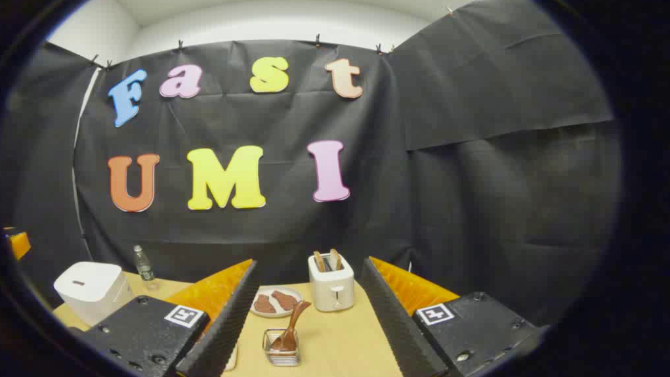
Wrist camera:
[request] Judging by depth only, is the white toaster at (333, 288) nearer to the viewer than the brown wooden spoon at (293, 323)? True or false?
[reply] False.
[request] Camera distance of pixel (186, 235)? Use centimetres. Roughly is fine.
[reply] 75 centimetres from the camera.
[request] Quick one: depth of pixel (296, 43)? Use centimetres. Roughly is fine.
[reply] I'd estimate 92 centimetres.
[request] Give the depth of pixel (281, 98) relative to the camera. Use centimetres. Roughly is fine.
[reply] 90 centimetres from the camera.
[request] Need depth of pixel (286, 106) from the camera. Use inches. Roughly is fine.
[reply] Pixel (286, 106) sits about 36 inches away.
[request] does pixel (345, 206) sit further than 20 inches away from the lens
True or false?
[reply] True.
